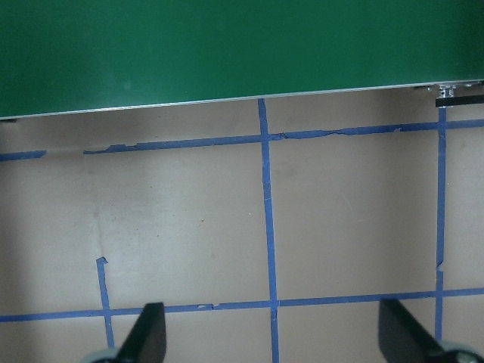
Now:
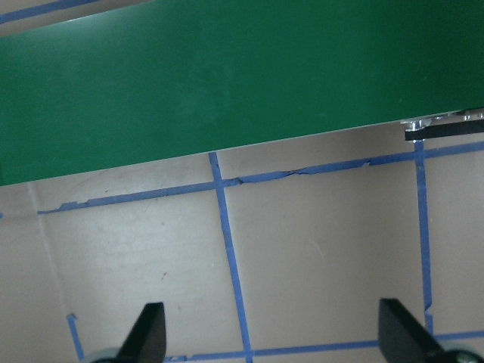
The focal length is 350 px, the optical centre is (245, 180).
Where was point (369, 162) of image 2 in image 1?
[400, 128]
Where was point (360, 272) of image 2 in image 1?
[383, 229]
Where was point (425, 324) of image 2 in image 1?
[436, 281]
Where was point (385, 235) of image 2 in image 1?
[408, 195]
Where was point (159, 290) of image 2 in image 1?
[194, 236]
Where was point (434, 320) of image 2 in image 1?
[444, 276]
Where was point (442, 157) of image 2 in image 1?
[461, 129]
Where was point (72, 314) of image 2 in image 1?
[103, 258]
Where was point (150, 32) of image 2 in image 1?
out of view
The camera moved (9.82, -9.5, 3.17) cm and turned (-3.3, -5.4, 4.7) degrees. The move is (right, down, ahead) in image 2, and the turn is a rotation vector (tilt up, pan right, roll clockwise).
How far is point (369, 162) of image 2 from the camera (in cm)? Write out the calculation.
In image 1: (400, 128)
Lens distortion: small
Corrected for the turn = (400, 128) rotated by (3.3, 5.4, -4.7) degrees = (437, 89)
Parallax in y = 89 - 162 = -73 px
Pixels from centre = 89 - 180 = -91 px
Depth = (focal length * move down - pixels from centre * move ahead) / parallax = (350 * (-9.5) - (-91) * 3.17) / (-73) = (-3325 - (-288.47)) / (-73) = -3036.53 / (-73) = 41.6 cm
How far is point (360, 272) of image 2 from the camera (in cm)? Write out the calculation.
In image 1: (383, 229)
Lens distortion: small
Corrected for the turn = (383, 229) rotated by (3.3, 5.4, -4.7) degrees = (425, 197)
Parallax in y = 197 - 272 = -75 px
Pixels from centre = 197 - 180 = 17 px
Depth = (focal length * move down - pixels from centre * move ahead) / parallax = (350 * (-9.5) - 17 * 3.17) / (-75) = (-3325 - 53.89) / (-75) = -3378.89 / (-75) = 45.1 cm
